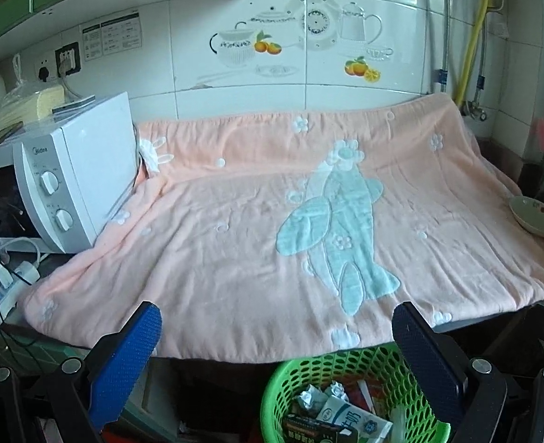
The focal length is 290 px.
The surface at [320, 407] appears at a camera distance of 0.388 m.
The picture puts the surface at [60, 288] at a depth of 0.375 m.
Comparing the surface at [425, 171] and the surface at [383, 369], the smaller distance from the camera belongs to the surface at [383, 369].
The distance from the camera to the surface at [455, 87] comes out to 0.643 m.
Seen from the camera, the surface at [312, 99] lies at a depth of 0.673 m.
